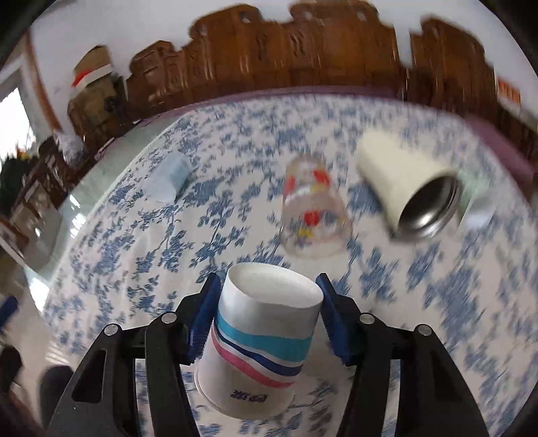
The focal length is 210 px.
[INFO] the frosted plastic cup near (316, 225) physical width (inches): 2.3
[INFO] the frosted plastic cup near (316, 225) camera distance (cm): 22.2
